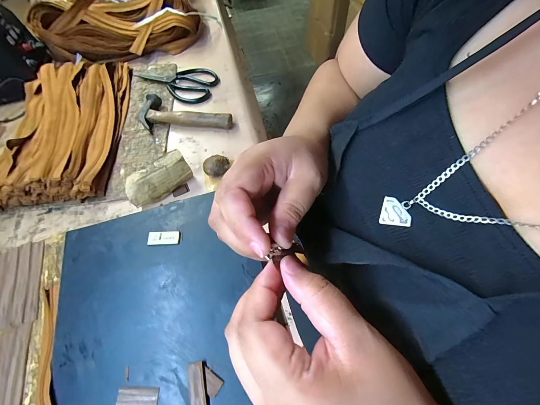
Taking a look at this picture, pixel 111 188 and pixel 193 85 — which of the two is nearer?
pixel 111 188

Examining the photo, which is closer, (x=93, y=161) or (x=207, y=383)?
(x=207, y=383)

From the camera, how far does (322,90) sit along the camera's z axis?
311mm

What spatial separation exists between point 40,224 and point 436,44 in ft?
1.982

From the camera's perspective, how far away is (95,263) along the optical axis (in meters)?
0.382

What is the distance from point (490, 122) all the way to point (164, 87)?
627mm

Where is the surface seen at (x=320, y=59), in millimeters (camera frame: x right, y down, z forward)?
(400, -1134, 1997)

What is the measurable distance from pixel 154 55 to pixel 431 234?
0.764m

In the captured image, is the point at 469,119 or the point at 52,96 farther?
the point at 52,96

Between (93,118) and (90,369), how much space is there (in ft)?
1.513

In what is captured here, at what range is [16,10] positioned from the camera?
72.8 centimetres

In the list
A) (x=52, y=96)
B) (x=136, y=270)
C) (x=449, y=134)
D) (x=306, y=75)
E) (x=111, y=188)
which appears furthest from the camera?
(x=306, y=75)

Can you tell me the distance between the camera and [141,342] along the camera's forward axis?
329mm

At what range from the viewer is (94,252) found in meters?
0.391

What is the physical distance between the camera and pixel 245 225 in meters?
0.151

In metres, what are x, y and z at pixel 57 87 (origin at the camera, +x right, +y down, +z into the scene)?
(-0.483, -0.262, 0.571)

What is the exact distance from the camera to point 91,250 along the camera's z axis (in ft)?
1.292

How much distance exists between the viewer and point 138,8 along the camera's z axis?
0.663 m

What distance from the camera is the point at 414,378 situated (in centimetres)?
13.4

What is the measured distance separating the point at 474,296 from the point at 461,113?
0.367ft

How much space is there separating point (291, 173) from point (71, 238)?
411 millimetres

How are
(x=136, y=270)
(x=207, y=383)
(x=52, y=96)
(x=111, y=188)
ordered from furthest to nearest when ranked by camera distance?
(x=52, y=96) → (x=111, y=188) → (x=136, y=270) → (x=207, y=383)

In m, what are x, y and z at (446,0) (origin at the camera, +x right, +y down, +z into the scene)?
(0.117, -0.134, 0.167)
